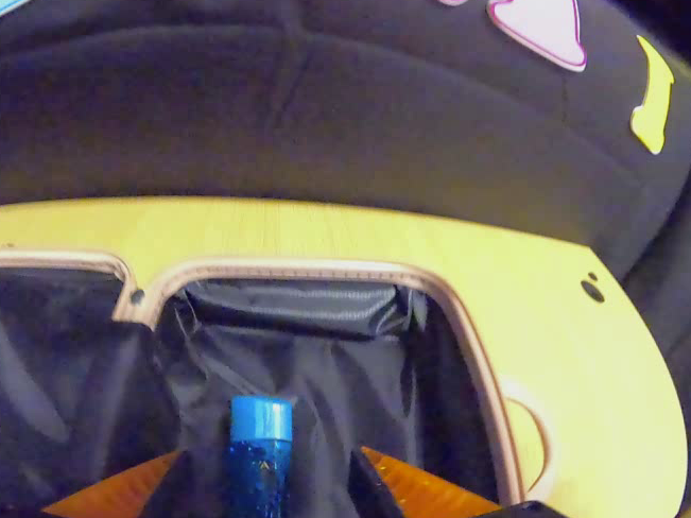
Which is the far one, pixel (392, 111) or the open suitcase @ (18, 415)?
pixel (392, 111)
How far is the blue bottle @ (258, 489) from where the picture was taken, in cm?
approximately 15.0cm
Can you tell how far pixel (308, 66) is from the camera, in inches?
approximately 10.5in
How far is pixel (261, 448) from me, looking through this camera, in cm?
approximately 16.9cm
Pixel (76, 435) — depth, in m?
approximately 0.113m
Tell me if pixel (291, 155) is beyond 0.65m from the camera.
no
